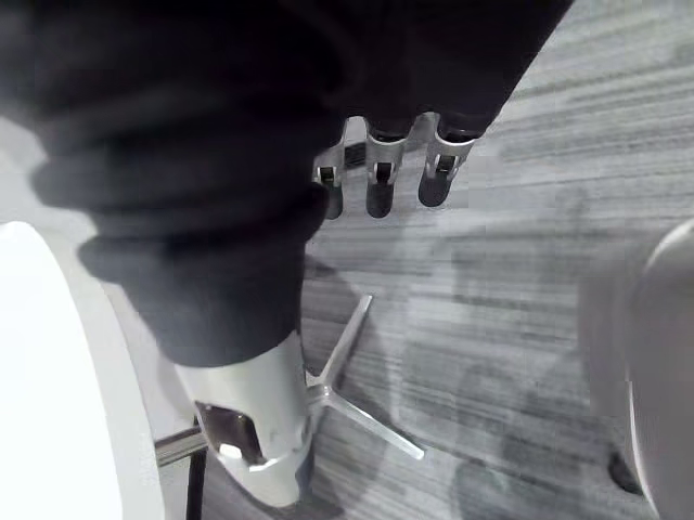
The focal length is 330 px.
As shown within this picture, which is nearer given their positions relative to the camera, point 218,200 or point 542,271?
point 218,200

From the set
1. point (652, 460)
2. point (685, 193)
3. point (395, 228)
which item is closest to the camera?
point (652, 460)

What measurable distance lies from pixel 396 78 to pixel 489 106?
0.033 m

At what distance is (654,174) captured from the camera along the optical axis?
1.559 feet

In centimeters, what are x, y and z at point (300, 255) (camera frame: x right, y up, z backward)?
(-0.7, 0.3, -6.2)

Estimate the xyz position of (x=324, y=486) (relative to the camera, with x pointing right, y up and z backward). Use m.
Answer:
(-0.030, -0.510, -0.768)

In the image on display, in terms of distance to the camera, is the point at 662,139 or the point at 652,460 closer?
the point at 652,460

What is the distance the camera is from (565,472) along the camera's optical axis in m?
0.513

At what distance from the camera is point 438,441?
0.629m

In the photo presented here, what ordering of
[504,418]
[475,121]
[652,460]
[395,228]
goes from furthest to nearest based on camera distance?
[395,228] → [504,418] → [652,460] → [475,121]

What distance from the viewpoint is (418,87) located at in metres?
0.068

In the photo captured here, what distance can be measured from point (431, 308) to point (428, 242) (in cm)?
13.4

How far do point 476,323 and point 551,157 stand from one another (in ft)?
1.021

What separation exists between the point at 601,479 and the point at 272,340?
2.185 feet

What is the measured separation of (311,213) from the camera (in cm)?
5.8

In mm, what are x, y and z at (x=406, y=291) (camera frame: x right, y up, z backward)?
(144, -44, -687)

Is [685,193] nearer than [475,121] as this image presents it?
No

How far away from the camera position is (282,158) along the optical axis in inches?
1.93

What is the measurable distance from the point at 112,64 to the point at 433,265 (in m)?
0.660

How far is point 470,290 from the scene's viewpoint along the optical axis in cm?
61.5

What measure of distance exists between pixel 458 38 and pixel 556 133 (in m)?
0.629

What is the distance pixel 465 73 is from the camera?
0.068m

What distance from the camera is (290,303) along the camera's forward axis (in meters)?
0.062
